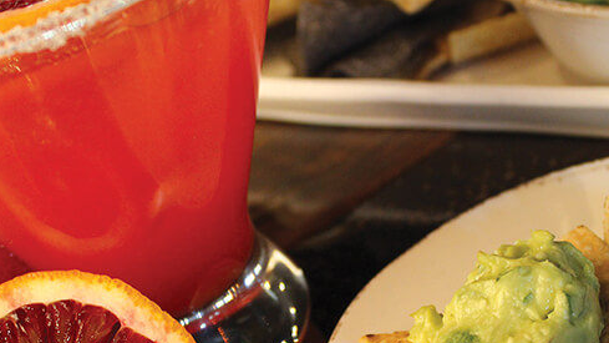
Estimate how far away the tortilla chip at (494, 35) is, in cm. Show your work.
Edge pixels: (444, 52), (530, 23)
True size ≈ 3.2 cm
Size in pixels = √((530 − 444)² + (52 − 23)²) = 91 px
Focal length ≈ 1160 px
Distance = focal length × true size ÷ size in pixels = 1160 × 3.2 ÷ 91 = 40.8 cm
